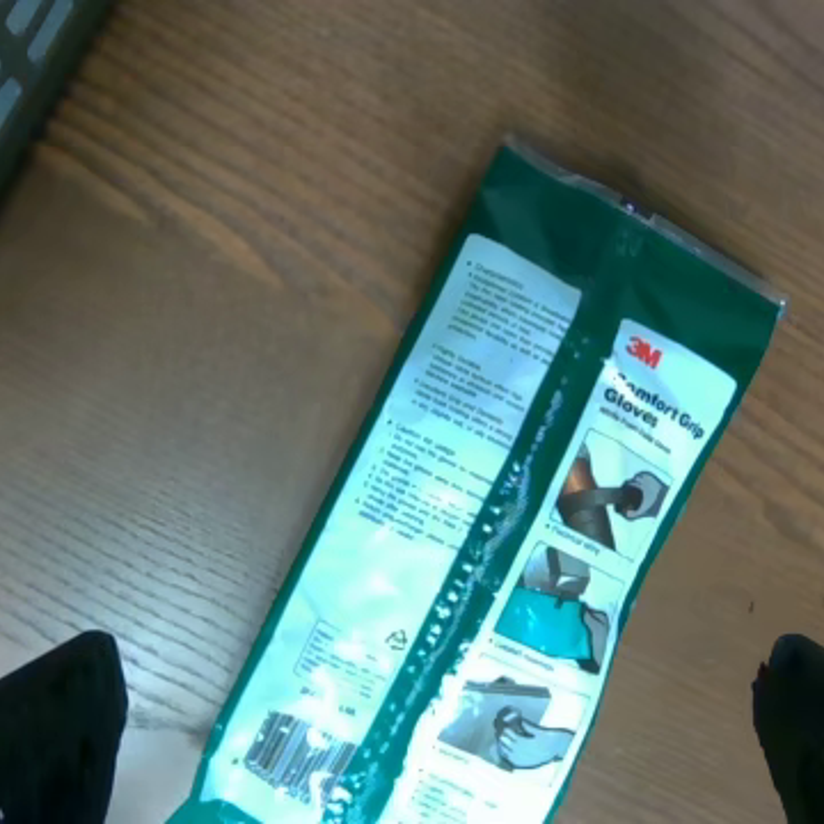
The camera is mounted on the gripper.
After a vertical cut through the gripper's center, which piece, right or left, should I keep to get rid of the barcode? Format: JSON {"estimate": "right"}
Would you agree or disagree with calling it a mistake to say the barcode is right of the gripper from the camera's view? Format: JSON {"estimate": "agree"}
